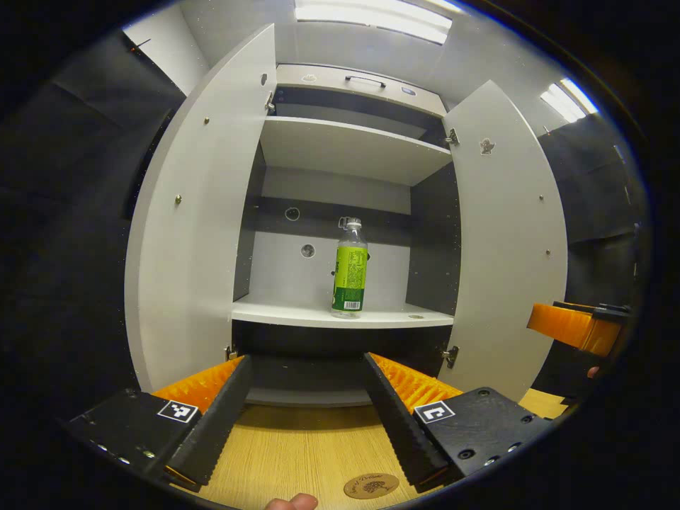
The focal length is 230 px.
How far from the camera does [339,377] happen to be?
485 millimetres

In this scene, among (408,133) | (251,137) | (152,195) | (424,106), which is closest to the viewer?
(152,195)

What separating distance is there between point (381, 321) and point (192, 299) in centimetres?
31.2

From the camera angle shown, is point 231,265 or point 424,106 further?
point 424,106

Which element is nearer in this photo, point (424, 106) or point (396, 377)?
point (396, 377)

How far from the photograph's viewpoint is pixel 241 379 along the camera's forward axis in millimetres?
117

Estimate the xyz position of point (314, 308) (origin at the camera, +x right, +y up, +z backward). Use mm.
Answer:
(-56, -134, -492)

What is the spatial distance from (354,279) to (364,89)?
1.736 ft

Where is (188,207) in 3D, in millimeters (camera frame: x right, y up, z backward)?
(-135, 50, -169)

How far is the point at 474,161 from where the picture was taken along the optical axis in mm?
387

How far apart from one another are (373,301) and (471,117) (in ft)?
2.083

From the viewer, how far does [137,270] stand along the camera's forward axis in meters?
0.106

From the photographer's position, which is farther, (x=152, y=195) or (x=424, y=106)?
(x=424, y=106)

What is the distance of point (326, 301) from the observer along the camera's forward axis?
0.646 metres

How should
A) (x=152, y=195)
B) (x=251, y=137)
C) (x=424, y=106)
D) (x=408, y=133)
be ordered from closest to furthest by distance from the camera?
(x=152, y=195) < (x=251, y=137) < (x=424, y=106) < (x=408, y=133)

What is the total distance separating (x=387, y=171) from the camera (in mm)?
606

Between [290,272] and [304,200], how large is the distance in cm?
23.3

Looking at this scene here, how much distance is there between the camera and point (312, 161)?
57.8 cm

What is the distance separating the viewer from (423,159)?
0.507m

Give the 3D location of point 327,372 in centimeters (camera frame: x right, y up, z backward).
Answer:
(-2.4, -33.6, -50.6)

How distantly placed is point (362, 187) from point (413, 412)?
26.38 inches

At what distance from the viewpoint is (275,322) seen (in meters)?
0.343

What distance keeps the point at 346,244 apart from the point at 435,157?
35.2 centimetres
